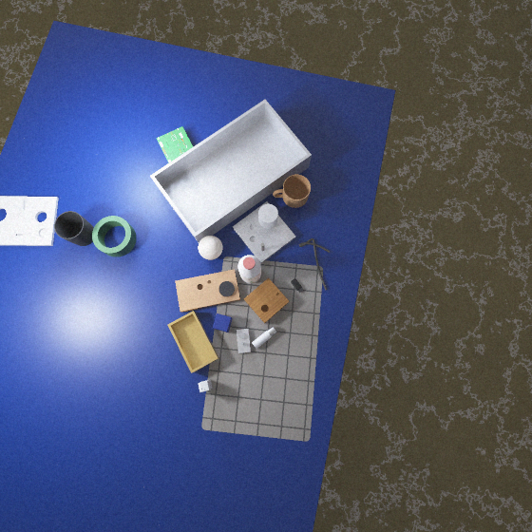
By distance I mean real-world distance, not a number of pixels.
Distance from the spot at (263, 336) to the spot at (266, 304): 3.4 inches
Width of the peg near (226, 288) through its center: 1.7 inches
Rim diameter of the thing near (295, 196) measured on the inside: 2.8 inches
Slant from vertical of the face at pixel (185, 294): 90°
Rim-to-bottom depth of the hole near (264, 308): 0.5 inches
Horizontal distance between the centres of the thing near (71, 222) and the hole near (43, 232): 4.4 inches
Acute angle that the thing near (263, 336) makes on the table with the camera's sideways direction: 38°
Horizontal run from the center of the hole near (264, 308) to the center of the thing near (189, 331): 8.2 inches
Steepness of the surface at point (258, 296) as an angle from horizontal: 0°
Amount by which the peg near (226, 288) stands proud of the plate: 0.3 inches
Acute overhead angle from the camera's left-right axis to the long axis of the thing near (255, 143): 37°
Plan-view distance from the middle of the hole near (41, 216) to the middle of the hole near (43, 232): 1.9 inches
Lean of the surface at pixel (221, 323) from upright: 89°
